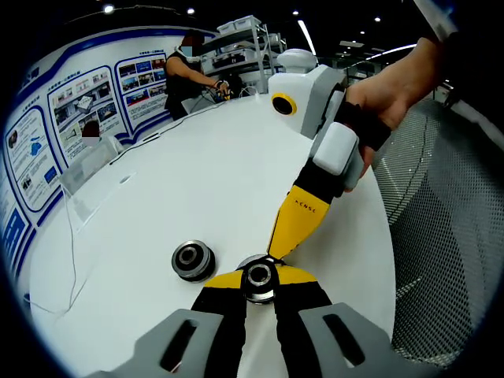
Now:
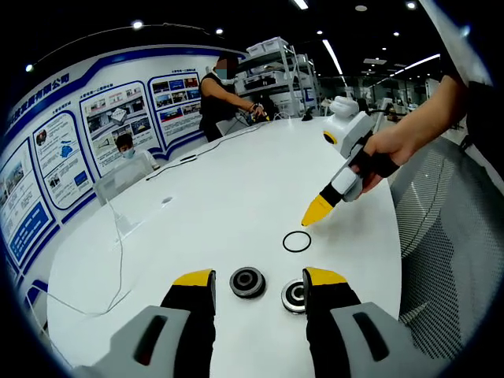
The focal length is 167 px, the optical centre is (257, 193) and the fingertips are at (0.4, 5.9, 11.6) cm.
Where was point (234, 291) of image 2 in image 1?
[177, 273]
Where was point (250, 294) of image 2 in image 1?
[194, 275]
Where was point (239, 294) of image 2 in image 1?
[182, 275]
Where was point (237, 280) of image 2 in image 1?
[179, 258]
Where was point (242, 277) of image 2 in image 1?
[185, 254]
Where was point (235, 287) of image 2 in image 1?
[178, 266]
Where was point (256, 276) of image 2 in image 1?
[201, 252]
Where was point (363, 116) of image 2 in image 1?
[325, 68]
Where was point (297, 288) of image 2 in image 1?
[254, 268]
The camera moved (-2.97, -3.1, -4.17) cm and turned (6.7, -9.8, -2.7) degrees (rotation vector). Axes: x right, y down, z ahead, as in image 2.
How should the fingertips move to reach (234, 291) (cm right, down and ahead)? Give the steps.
Match in image 1: (177, 273)
Lens distortion: too large to triangulate
Depth ~ 17.6 cm
Right of the camera ~ -2.8 cm
Down from the camera ~ 12.0 cm
From the fingertips = (right, down, depth) - fingertips = (-2.8, 12.0, 17.6) - (0.4, 5.9, 11.6) = (-3.2, 6.1, 6.0) cm
Would the fingertips close on that exact spot? no
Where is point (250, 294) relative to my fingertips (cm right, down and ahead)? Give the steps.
Match in image 1: (194, 275)
Lens distortion: too large to triangulate
Depth ~ 16.8 cm
Right of the camera ~ -0.8 cm
Down from the camera ~ 11.7 cm
From the fingertips = (right, down, depth) - fingertips = (-0.8, 11.7, 16.8) - (0.4, 5.9, 11.6) = (-1.2, 5.8, 5.2) cm
Would the fingertips close on that exact spot? no
